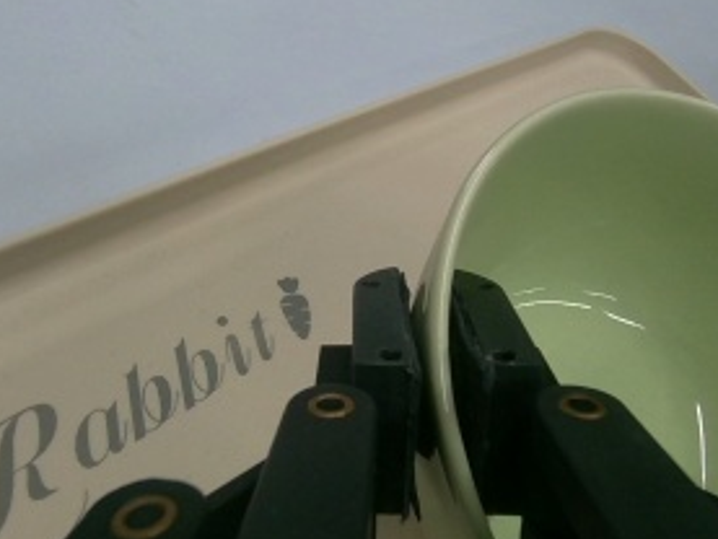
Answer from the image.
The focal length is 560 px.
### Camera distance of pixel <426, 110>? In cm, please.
22.4 centimetres.

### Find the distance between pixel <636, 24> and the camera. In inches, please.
13.4 inches.

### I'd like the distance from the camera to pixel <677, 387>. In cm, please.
14.9 centimetres.

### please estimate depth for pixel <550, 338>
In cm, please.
16.1 centimetres.

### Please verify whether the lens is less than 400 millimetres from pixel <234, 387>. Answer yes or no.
Yes.

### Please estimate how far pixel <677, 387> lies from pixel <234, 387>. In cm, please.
11.9 centimetres.

